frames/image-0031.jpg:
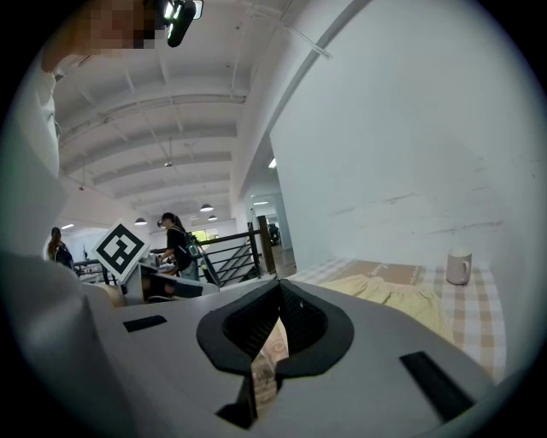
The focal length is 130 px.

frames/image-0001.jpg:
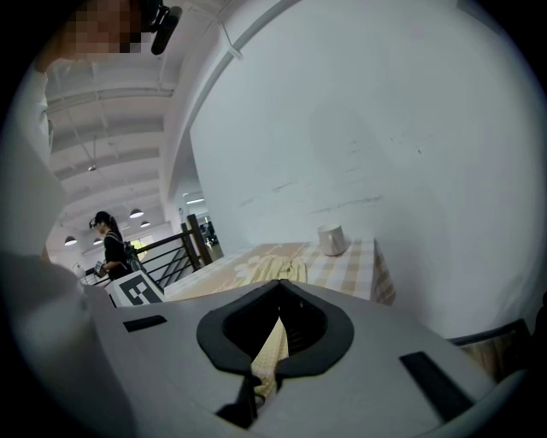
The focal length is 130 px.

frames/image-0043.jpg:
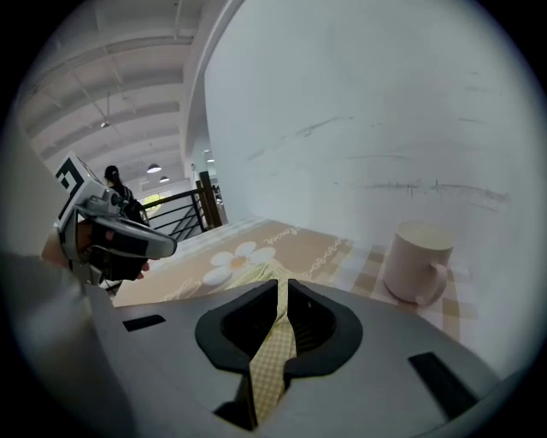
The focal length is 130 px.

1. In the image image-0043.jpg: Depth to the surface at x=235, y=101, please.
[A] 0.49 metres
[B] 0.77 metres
A
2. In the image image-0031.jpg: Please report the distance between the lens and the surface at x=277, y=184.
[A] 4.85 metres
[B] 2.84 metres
A
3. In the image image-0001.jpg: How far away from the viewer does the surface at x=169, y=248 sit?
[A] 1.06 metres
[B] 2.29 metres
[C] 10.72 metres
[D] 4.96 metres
B
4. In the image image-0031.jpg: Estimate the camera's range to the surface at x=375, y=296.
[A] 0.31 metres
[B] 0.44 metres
A
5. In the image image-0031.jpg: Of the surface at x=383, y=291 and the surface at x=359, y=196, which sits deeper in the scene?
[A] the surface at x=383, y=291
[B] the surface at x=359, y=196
B
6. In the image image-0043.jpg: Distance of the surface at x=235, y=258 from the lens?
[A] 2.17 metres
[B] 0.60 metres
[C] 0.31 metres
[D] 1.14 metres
C
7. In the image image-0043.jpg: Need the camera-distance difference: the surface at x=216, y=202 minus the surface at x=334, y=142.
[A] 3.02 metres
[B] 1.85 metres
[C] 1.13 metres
B
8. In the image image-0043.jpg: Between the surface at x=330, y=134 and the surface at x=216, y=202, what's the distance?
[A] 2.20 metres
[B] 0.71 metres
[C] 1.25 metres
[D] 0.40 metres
A
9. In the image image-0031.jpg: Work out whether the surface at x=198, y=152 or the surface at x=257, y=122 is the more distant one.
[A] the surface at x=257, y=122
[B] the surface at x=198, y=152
B
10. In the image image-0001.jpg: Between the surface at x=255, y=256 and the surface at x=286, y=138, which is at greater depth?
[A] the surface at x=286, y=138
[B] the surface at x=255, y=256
B
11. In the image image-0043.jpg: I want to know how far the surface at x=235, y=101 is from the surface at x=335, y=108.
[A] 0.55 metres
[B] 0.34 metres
A
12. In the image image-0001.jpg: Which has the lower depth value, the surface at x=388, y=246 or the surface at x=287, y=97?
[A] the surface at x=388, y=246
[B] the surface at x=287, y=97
A
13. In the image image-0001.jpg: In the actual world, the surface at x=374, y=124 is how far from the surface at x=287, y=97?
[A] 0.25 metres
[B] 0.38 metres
B
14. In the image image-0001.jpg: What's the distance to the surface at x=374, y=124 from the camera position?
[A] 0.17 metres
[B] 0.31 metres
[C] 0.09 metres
B
